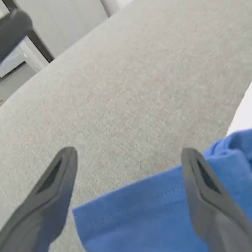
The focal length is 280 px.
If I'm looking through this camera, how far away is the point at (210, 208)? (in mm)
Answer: Approx. 78 mm
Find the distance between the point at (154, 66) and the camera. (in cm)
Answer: Approx. 30.9 cm
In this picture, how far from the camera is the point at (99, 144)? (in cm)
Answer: Approx. 25.7 cm
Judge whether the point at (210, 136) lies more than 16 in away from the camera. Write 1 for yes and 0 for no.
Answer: 0
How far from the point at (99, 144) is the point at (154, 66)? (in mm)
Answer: Approx. 114 mm
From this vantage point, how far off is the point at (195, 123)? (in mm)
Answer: Approx. 227 mm
